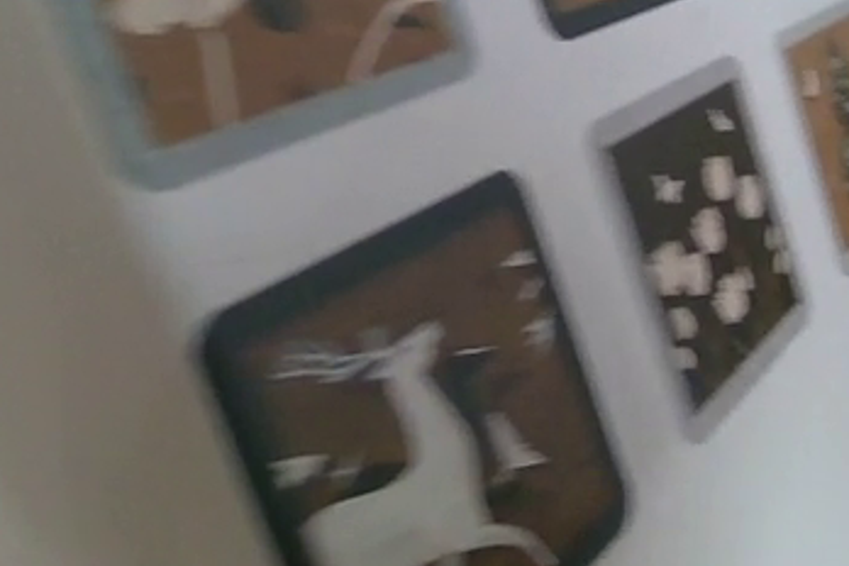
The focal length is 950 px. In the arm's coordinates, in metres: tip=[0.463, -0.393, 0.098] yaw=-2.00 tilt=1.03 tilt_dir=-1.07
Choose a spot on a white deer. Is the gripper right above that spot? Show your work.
White deer: at (415, 467)
Going straight down, the gripper lands at: (449, 538)
Offset right in the picture ~ -0.014 m
Offset up in the picture ~ 0.006 m
Picture right, in the arm's axes = (cos(yaw), sin(yaw)) = (cos(-2.00), sin(-2.00)) = (-0.416, -0.909)
Picture up, in the arm's axes = (-sin(yaw), cos(yaw)) = (0.909, -0.416)
Move = offset right * picture right + offset up * picture up = -0.014 * (-0.416, -0.909) + 0.006 * (0.909, -0.416) = (0.011, 0.010) m
New position = tip + move = (0.463, -0.393) + (0.011, 0.010) = (0.474, -0.383) m
Distance to move = sqrt(0.011**2 + 0.010**2) = 0.015 m
Lined up (within 0.02 m)? 0.015 < 0.02, so yes
